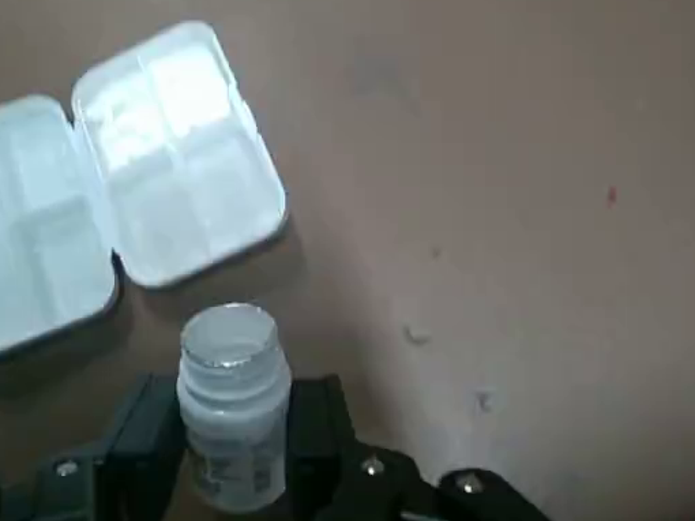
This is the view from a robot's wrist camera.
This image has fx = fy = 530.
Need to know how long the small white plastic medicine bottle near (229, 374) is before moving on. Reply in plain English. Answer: The longest side of the small white plastic medicine bottle near (229, 374) is approximately 5.9 centimeters.
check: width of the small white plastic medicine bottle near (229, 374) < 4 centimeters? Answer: Yes.
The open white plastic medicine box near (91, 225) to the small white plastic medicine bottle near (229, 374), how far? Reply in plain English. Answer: The open white plastic medicine box near (91, 225) and the small white plastic medicine bottle near (229, 374) are 13.4 centimeters apart.
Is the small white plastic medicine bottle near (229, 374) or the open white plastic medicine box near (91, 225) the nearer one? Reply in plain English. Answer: Looking at the small white plastic medicine bottle near (229, 374) and the open white plastic medicine box near (91, 225), what sits nearer the lens is the small white plastic medicine bottle.
